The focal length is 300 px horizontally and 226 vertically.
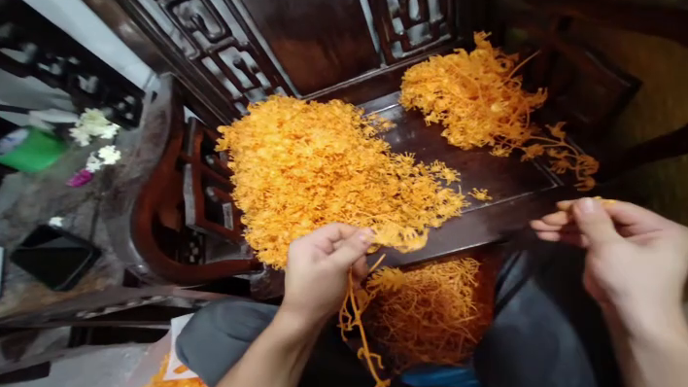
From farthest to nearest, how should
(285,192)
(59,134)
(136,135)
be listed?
1. (59,134)
2. (136,135)
3. (285,192)

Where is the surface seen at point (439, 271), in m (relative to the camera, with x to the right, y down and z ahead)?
(0.186, 0.199, 0.559)

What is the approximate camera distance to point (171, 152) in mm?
469

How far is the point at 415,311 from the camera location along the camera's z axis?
0.48m

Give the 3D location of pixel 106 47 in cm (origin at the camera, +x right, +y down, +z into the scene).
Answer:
(-43.9, -34.9, 63.7)

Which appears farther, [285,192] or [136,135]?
[136,135]

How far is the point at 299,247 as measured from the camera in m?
0.27

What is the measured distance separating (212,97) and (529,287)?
68.5 cm

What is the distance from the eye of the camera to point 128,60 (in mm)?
666

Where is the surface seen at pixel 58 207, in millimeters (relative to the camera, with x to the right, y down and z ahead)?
(-459, 34, 505)

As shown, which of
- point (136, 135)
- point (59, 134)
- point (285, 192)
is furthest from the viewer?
point (59, 134)

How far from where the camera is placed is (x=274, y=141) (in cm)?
43.1

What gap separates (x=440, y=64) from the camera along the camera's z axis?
1.838 feet

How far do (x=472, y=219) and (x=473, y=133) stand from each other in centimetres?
18.3

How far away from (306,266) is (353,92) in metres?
0.58

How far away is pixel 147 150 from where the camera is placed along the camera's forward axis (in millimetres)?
475

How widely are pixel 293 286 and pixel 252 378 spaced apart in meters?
0.12

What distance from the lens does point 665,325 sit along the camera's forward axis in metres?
0.20

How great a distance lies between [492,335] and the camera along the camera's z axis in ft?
1.20

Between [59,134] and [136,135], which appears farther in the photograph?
[59,134]

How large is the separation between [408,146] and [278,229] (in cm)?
46.7

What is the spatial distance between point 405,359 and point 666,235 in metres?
0.52

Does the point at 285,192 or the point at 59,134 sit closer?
the point at 285,192
